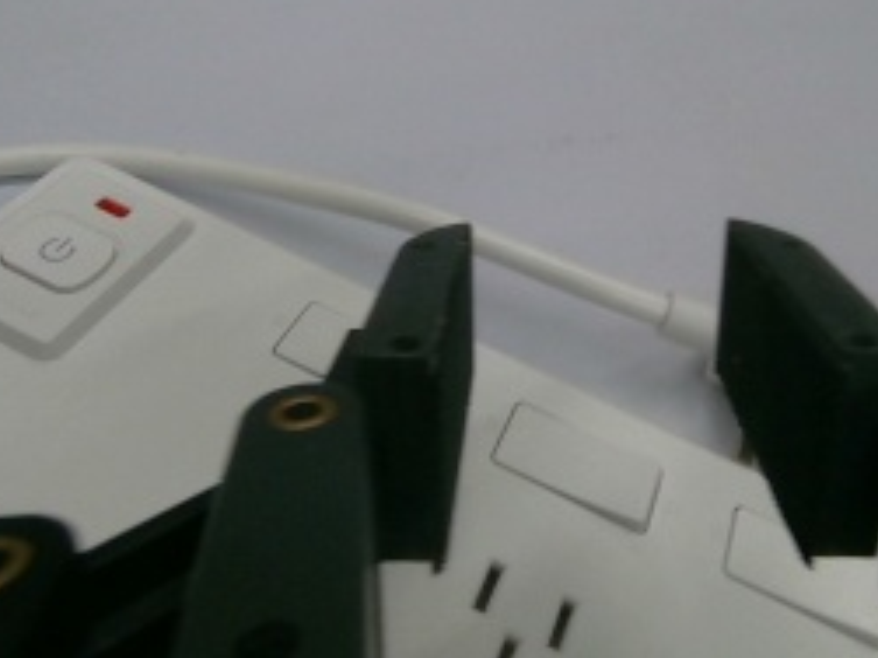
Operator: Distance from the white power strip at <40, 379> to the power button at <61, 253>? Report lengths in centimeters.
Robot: Straight line: 2.5 centimeters.
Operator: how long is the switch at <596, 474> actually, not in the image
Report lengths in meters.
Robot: Looks like 0.028 meters.
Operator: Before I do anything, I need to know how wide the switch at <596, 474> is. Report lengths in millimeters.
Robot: I'd say 12 millimeters.
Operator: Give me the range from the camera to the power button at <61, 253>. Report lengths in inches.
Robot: The camera is 5.4 inches from the power button at <61, 253>.
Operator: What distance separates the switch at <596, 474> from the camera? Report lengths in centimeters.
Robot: About 13.4 centimeters from the camera.
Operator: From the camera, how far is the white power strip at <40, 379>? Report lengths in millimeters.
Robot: Somewhere near 125 millimeters.
